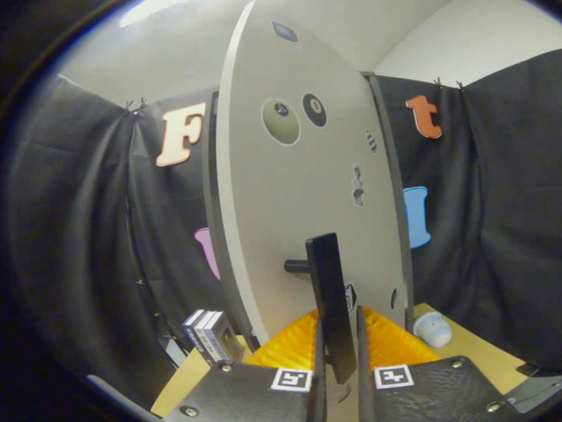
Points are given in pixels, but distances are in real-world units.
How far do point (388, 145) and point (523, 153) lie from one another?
2.893 feet

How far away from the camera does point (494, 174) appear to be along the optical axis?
2.406 feet

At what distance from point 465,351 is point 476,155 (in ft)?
3.58

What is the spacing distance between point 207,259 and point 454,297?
124.0 centimetres

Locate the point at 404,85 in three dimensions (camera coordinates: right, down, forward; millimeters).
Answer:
(570, -762, 861)

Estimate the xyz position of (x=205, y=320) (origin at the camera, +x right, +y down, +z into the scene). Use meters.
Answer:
(-0.291, 0.416, 0.670)

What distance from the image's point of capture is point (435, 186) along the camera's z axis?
33.94 inches

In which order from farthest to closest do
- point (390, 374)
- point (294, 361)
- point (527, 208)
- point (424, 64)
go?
point (424, 64) > point (527, 208) > point (294, 361) > point (390, 374)

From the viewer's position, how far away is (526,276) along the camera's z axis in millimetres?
523

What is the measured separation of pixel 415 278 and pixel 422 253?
0.469 ft

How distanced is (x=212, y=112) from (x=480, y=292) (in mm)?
1512

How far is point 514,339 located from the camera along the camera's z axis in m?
0.48

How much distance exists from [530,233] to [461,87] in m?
1.03

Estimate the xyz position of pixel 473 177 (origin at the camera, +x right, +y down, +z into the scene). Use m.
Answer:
(0.962, -0.218, 0.833)

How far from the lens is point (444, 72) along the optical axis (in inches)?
39.06

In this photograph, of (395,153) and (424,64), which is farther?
(424,64)

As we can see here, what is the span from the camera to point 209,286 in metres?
0.86

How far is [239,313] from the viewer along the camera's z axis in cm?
41.6

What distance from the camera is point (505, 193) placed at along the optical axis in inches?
26.63

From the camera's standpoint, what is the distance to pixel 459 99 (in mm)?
835

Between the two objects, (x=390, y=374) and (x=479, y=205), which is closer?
(x=390, y=374)

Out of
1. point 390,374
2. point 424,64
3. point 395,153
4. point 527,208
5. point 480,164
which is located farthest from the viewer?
point 424,64

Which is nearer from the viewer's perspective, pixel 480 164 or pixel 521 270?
pixel 521 270
